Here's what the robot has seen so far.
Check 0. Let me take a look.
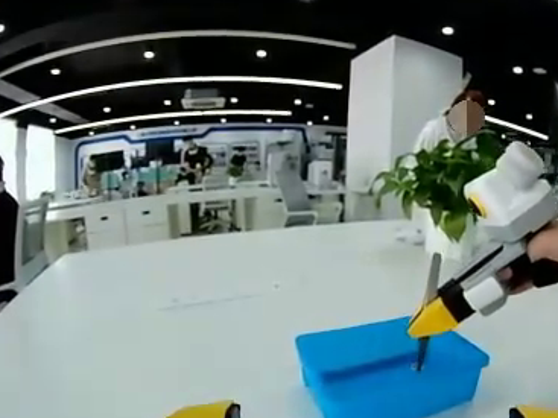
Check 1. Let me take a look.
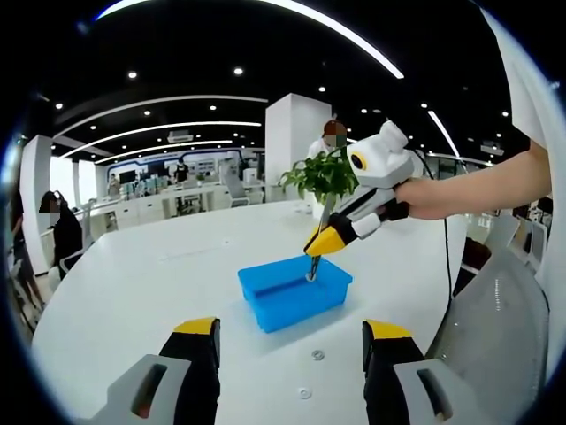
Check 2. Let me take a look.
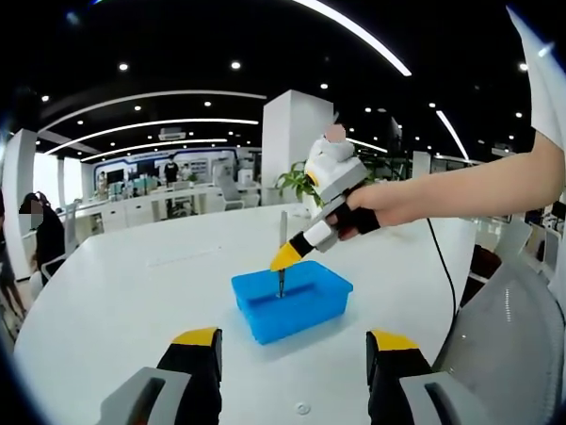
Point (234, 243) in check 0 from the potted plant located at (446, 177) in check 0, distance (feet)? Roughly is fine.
About 2 feet, straight-line.
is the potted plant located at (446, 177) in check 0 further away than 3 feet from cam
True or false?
False
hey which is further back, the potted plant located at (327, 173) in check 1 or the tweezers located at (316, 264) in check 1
The potted plant is more distant.
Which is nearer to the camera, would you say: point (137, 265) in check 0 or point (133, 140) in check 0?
Point (137, 265) in check 0 is nearer.
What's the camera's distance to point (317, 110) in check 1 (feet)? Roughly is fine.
Roughly 9 feet from the viewpoint.
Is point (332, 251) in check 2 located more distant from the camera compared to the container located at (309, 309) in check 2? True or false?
True
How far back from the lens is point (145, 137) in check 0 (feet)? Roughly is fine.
17 feet.
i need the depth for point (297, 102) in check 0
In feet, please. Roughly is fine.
That's 17 feet.
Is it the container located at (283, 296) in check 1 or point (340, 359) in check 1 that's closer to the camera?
It looks like point (340, 359) in check 1 is nearer.
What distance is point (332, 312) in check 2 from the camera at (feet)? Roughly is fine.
It's roughly 1 foot from the lens.
